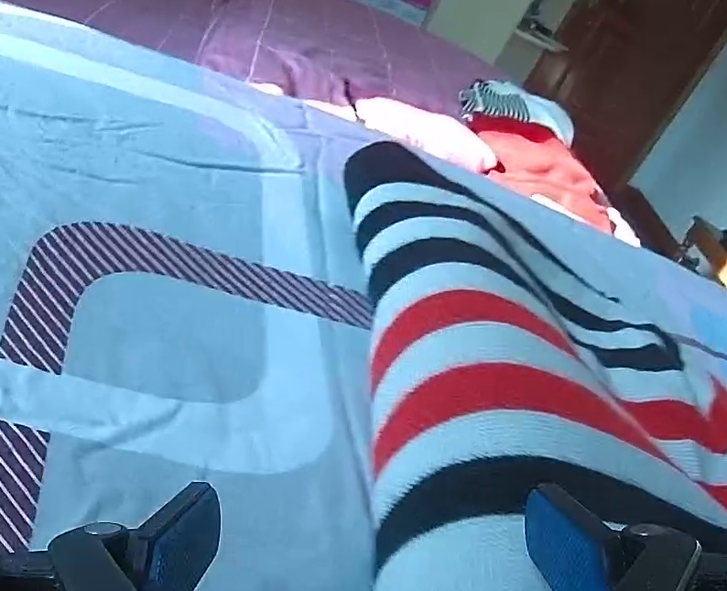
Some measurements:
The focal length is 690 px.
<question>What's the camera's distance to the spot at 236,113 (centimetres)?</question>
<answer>39.8</answer>
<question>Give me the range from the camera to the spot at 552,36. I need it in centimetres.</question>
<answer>291.9</answer>
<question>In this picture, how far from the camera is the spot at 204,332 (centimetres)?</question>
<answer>24.4</answer>
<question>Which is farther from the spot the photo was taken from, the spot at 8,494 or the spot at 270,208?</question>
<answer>spot at 270,208</answer>
